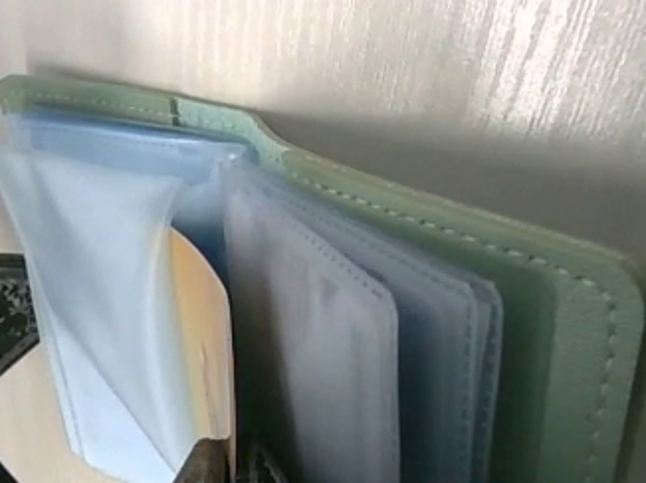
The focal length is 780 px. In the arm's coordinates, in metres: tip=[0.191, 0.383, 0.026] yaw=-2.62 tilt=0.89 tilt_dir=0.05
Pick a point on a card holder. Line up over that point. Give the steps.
Card holder: pixel (579, 301)
Where the gripper would land: (295, 420)
Gap right in the picture ≈ 0.054 m
Gap up in the picture ≈ 0.048 m
Picture right, in the arm's axes = (cos(yaw), sin(yaw)) = (cos(-2.62), sin(-2.62)) = (-0.867, -0.498)
Picture up, in the arm's axes = (-sin(yaw), cos(yaw)) = (0.498, -0.867)
Move = gap right × picture right + gap up × picture up = 0.054 × (-0.867, -0.498) + 0.048 × (0.498, -0.867) = (-0.023, -0.069) m
Target = tip + move = (0.191, 0.383) + (-0.023, -0.069) = (0.168, 0.314) m
Length of the move = √((-0.023)² + (-0.069)²) = 0.073 m
Already lined up (within 0.02 m)? 0.073 ≥ 0.02, so no
